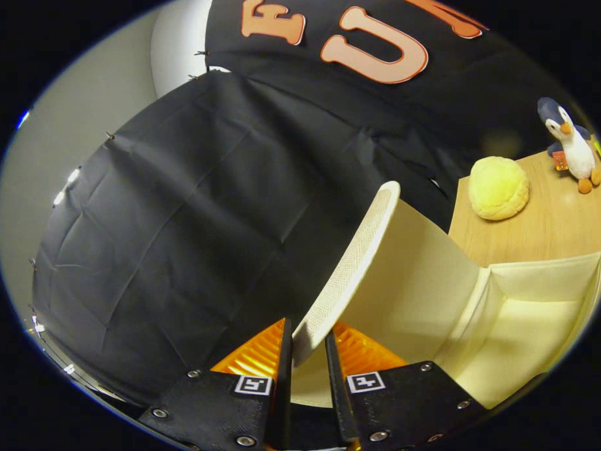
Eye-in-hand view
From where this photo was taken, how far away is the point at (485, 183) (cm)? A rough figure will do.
32cm

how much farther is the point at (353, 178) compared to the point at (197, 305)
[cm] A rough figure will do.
26cm

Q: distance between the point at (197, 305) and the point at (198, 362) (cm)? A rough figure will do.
24cm

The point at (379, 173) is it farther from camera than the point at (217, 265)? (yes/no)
yes

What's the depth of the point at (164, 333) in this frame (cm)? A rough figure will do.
52cm

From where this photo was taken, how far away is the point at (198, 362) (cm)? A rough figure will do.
51cm

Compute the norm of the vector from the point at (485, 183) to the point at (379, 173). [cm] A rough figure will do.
53cm

